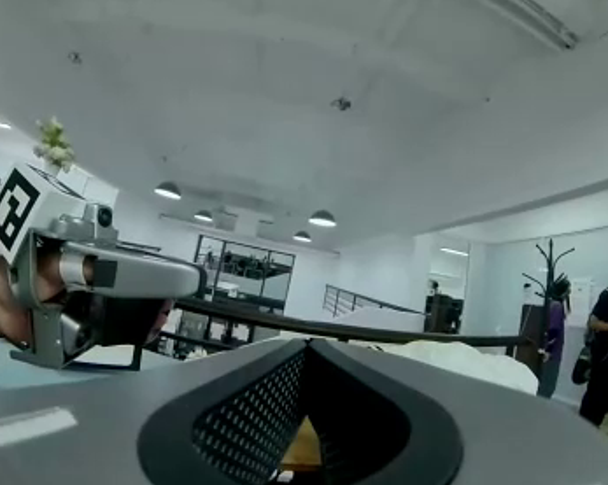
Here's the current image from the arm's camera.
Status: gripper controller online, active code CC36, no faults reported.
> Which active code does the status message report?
CC36
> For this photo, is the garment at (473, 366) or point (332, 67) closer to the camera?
garment at (473, 366)
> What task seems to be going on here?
Unclear, perhaps someone handling hand-held grippers
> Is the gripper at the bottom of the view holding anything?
It doesn't appear to be gripping anything.
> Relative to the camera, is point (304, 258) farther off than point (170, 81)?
Yes.
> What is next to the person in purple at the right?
A dark coat stand
